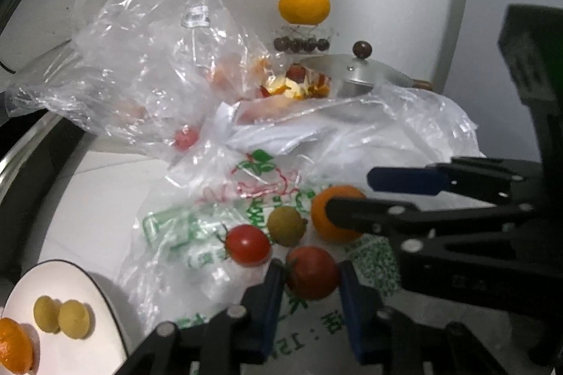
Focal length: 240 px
Would the red tomato @ (249, 247) take up more of the picture if it were relocated to the small cherry tomato @ (186, 137)'s position?
no
If we cropped this photo down to only its left half, would the small cherry tomato @ (186, 137) still be in it?
yes
To get rid of the small cherry tomato @ (186, 137) with a single half-width crop, which side should I cut away, left or right?
left
